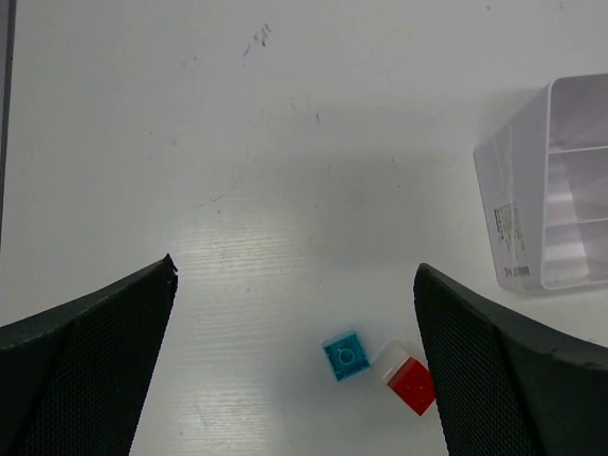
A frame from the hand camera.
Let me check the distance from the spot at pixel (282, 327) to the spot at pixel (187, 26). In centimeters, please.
approximately 31.6 cm

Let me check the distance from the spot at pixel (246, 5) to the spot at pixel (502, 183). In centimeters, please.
approximately 30.9 cm

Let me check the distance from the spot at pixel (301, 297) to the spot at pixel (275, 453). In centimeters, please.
approximately 13.5 cm

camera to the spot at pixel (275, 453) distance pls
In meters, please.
approximately 0.363 m

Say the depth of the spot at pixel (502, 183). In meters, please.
approximately 0.360 m

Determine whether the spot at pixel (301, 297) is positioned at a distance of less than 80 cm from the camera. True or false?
true

